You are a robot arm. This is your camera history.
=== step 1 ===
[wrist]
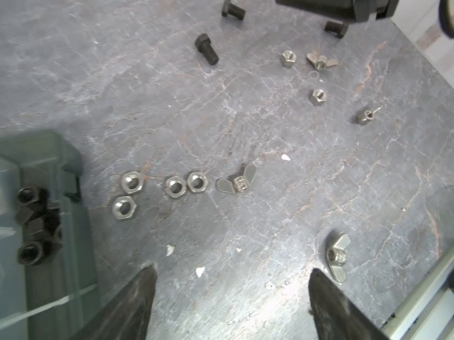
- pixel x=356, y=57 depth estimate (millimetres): 363
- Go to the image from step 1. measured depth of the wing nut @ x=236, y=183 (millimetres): 240
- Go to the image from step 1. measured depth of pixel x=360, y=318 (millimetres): 63
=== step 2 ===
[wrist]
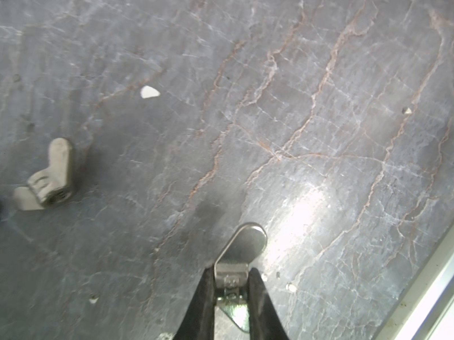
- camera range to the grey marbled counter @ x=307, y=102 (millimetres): 140
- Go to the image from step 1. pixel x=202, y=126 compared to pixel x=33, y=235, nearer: pixel x=33, y=235
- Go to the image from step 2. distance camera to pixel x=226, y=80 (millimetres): 139
